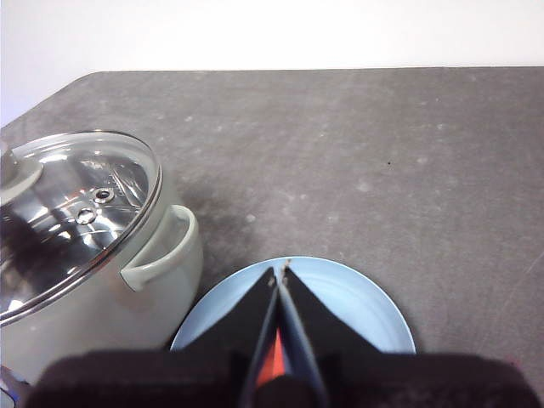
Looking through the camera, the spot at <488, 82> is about 60.6 centimetres away.
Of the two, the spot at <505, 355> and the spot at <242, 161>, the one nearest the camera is the spot at <505, 355>.
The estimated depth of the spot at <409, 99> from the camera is 60.9 centimetres.
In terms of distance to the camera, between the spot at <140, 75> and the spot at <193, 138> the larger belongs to the spot at <140, 75>.
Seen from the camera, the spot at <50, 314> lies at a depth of 24.7 centimetres.
